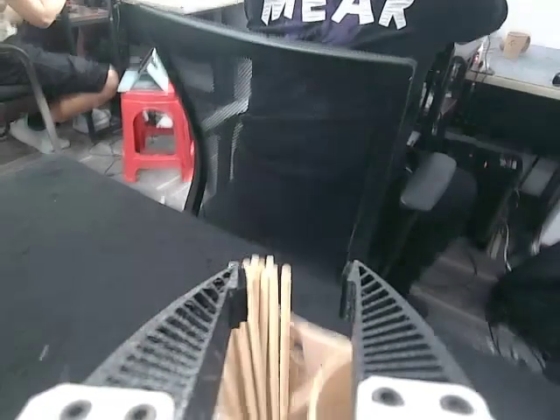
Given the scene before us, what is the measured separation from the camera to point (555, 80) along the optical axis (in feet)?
3.881

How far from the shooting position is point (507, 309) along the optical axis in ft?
3.978

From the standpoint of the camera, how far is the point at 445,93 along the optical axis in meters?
1.025

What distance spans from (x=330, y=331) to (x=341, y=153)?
280 mm

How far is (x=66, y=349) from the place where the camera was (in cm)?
36.7

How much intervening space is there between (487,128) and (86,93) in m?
1.475

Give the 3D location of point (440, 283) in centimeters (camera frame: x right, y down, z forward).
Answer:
(55.7, 26.4, 134.0)

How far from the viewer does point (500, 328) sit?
3.960 feet

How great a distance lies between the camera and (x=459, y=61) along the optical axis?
101.9 cm

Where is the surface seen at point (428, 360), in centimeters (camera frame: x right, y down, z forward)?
(3.3, 3.4, 8.6)

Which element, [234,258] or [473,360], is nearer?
[473,360]

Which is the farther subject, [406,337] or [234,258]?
[234,258]

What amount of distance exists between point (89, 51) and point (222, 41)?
1390 mm

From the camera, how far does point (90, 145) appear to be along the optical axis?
1703 millimetres

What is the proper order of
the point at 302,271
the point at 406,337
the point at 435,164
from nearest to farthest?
the point at 406,337
the point at 302,271
the point at 435,164

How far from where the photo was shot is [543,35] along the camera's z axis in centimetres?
148.9

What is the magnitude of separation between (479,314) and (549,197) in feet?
1.915
